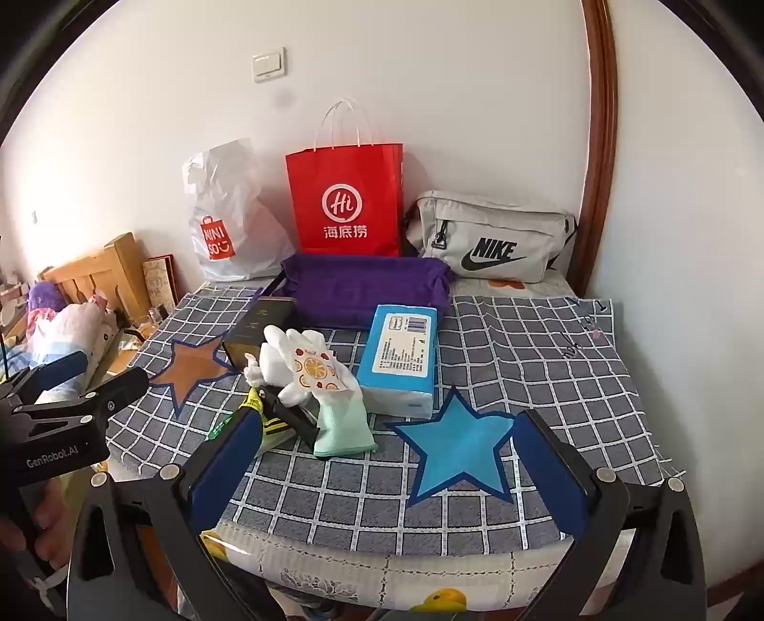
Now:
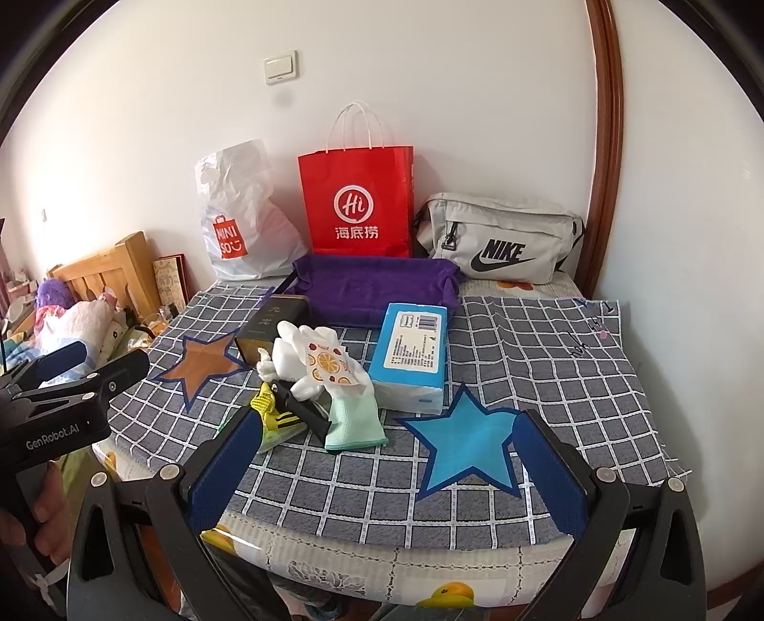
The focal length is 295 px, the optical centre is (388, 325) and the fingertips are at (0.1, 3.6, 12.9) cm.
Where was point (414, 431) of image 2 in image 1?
[404, 436]
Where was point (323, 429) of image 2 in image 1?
[312, 436]
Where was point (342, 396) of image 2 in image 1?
[330, 402]
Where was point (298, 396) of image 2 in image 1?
[285, 402]
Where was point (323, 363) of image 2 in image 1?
[310, 369]
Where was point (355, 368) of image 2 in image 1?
[343, 373]
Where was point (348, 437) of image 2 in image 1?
[337, 444]
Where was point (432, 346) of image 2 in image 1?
[422, 349]
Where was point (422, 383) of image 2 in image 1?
[411, 388]
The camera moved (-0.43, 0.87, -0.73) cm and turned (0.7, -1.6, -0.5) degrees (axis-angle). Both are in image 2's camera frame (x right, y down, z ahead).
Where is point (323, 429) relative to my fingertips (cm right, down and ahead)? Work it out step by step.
Match in image 1: (312, 436)
Lens distortion: too large to triangulate
Estimated depth ≈ 30.6 cm
Right of the camera ≈ -7.2 cm
Down from the camera ≈ 11.5 cm
Offset = (right, down, depth) - fingertips = (-7.2, 11.5, 30.6) - (0.1, 3.6, 12.9) = (-7.3, 7.9, 17.7) cm
Between the fingers? no
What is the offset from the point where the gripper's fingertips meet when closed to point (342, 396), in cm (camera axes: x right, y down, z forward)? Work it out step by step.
Match in image 1: (330, 402)
Lens distortion: small
Corrected for the turn = (330, 402) rotated by (-0.7, 1.6, 0.5) degrees = (338, 405)
Shift in y = 405 - 396 = 9 px, too small to triangulate
Estimated depth ≈ 31.0 cm
Right of the camera ≈ -5.0 cm
Down from the camera ≈ 7.7 cm
Offset = (right, down, depth) - fingertips = (-5.0, 7.7, 31.0) - (0.1, 3.6, 12.9) = (-5.1, 4.1, 18.1) cm
Between the fingers? no
